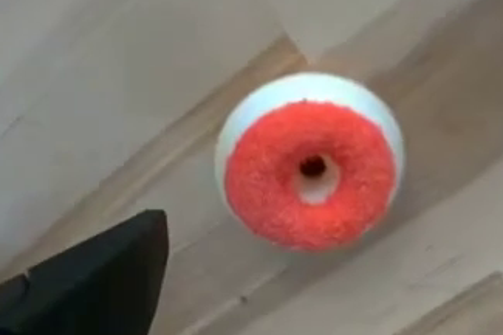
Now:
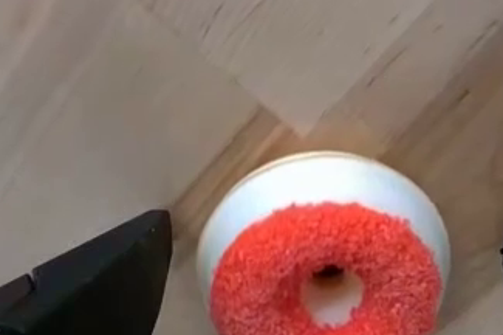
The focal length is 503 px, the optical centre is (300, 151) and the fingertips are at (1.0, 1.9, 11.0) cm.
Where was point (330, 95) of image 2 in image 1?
[337, 36]
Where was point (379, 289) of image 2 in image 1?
[352, 174]
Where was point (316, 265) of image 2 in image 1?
[312, 148]
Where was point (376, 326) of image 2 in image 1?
[345, 203]
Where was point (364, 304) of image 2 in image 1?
[339, 186]
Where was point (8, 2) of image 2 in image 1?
out of view
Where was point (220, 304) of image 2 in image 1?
[235, 169]
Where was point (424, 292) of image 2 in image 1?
[384, 181]
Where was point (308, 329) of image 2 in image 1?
[295, 201]
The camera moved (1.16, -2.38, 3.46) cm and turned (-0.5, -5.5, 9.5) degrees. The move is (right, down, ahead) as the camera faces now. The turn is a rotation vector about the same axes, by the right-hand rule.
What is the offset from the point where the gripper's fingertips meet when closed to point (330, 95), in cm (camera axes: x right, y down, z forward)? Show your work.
In image 1: (337, 36)
Lens distortion: small
With the camera's turn undone = (337, 36) rotated by (0.5, 5.5, -9.5) degrees = (366, 22)
Shift in y = 22 - 95 = -73 px
Pixels from centre = 22 - 151 = -129 px
Depth = (focal length × move down - pixels from centre × move ahead) / shift = (503 × (-2.38) - (-129) × 3.46) / (-73) = (-1197.14 - (-446.34)) / (-73) = -750.8 / (-73) = 10.3 cm
Right of the camera = (x - centre x) × depth / focal length = (330 - 300) × 10.3 / 503 = 0.6 cm
Down from the camera = (y - centre y) × depth / focal length = (95 - 151) × 10.3 / 503 = -1.1 cm
From the fingertips = (right, down, depth) - fingertips = (0.6, -1.1, 10.3) - (1.0, 1.9, 11.0) = (-0.4, -3.0, -0.7) cm
Between the fingers? no
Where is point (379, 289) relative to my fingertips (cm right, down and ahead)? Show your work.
In image 1: (352, 174)
Lens distortion: small
With the camera's turn undone = (352, 174) rotated by (0.5, 5.5, -9.5) degrees = (404, 157)
Shift in y = 157 - 289 = -132 px
Pixels from centre = 157 - 151 = 6 px
Depth = (focal length × move down - pixels from centre × move ahead) / shift = (503 × (-2.38) - 6 × 3.46) / (-132) = (-1197.14 - 20.76) / (-132) = -1217.9 / (-132) = 9.2 cm
Right of the camera = (x - centre x) × depth / focal length = (379 - 300) × 9.2 / 503 = 1.4 cm
Down from the camera = (y - centre y) × depth / focal length = (289 - 151) × 9.2 / 503 = 2.5 cm
From the fingertips = (right, down, depth) - fingertips = (1.4, 2.5, 9.2) - (1.0, 1.9, 11.0) = (0.4, 0.6, -1.8) cm
Between the fingers? yes
